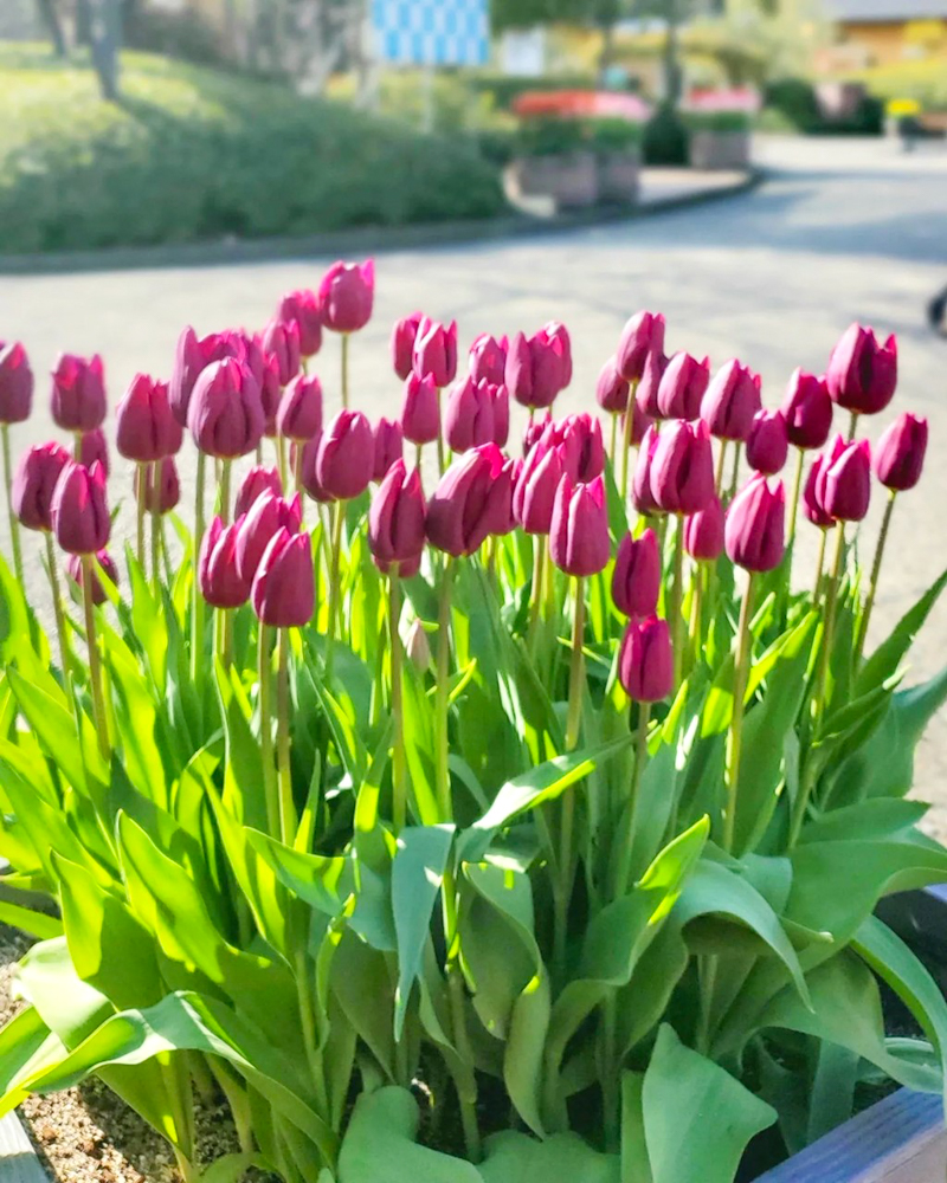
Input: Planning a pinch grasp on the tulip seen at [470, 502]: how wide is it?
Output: Just about 1.6 in.
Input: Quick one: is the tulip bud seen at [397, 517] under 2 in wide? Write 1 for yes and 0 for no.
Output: 1
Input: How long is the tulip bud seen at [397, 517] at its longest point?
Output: About 2.2 in.
